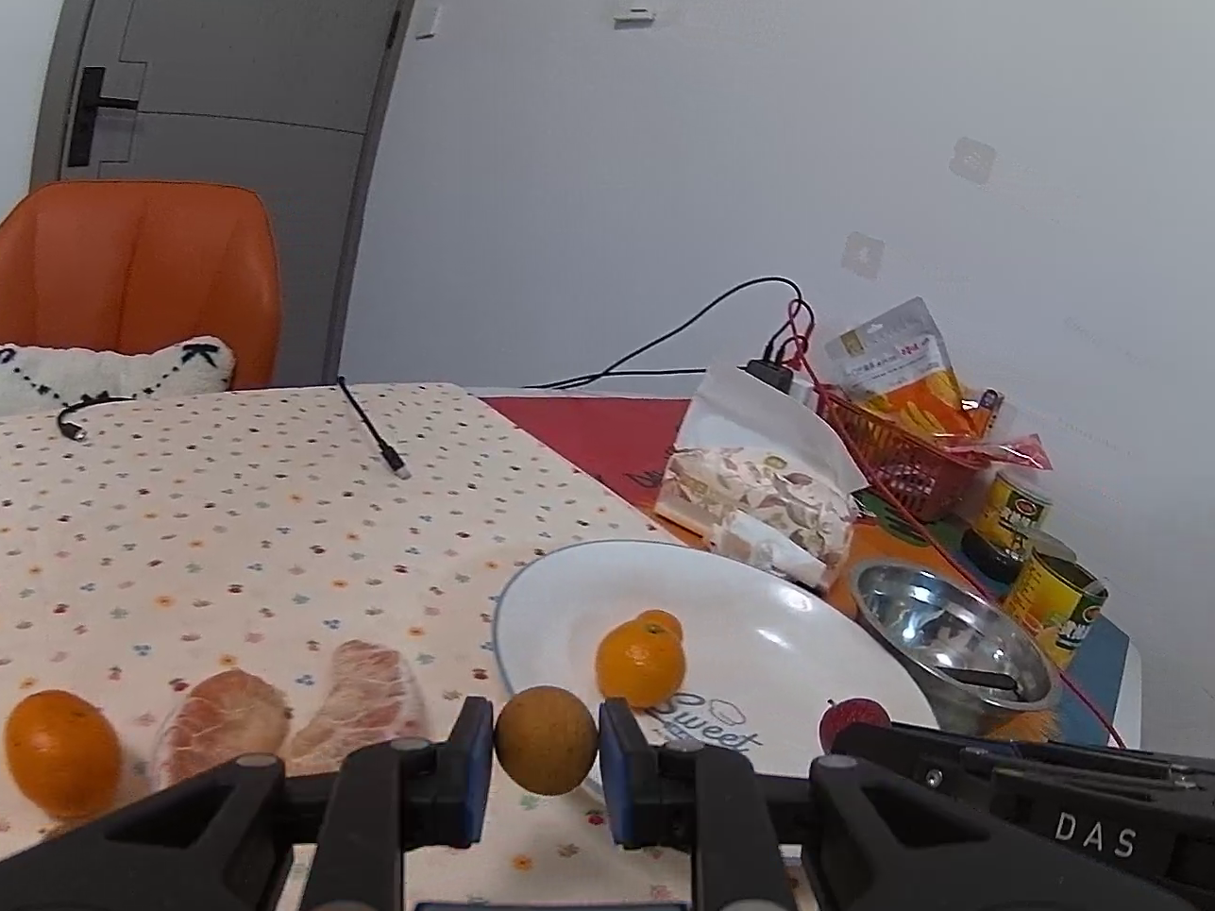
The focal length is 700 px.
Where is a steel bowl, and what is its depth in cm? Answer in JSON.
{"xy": [933, 622], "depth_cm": 39.5}
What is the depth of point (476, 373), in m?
1.414
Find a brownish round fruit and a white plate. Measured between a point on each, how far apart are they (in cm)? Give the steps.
Brownish round fruit: pixel (545, 733), depth ≈ 14.2 cm
White plate: pixel (770, 651), depth ≈ 35.0 cm
Difference across the image ≈ 11.6 cm
Depth difference = 35.0 − 14.2 = 20.8 cm
Total distance = √(difference across the image² + depth difference²) = √(11.6² + 20.8²) = 23.8 cm
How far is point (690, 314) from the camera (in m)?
1.012
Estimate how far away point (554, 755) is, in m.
0.141
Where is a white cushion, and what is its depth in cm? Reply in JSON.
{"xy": [177, 370], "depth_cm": 72.6}
